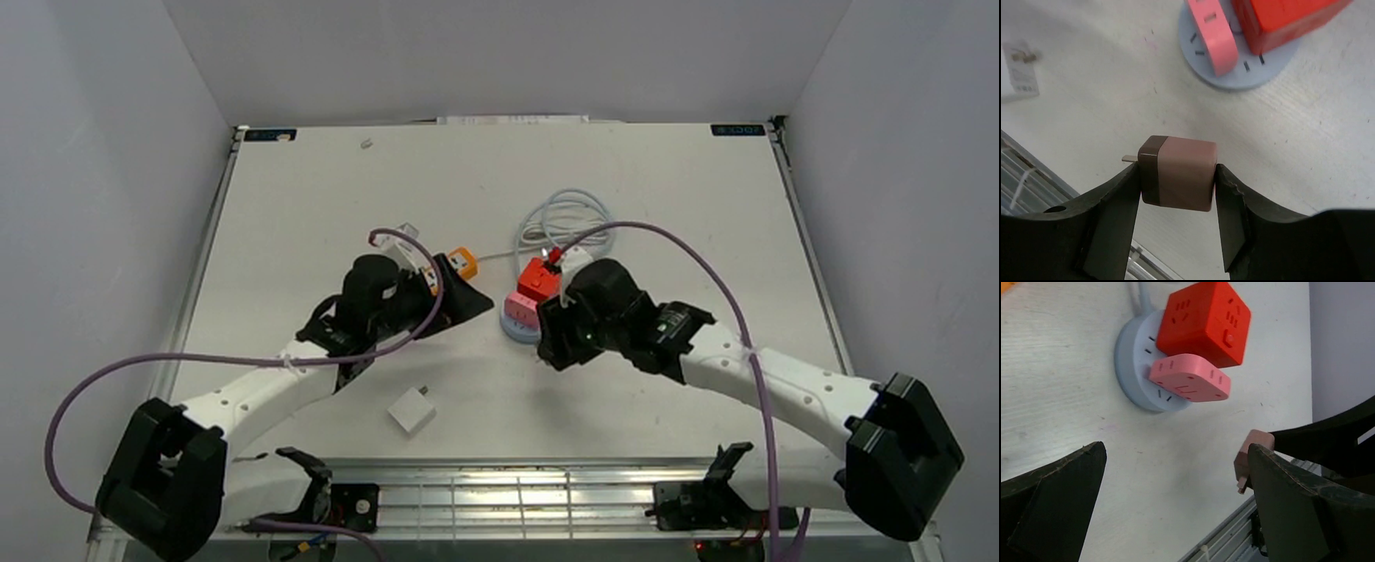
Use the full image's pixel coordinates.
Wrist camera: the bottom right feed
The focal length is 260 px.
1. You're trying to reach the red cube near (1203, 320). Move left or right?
right
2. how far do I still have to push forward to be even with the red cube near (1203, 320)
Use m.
0.109 m
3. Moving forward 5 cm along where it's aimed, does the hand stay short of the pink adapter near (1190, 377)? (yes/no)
yes
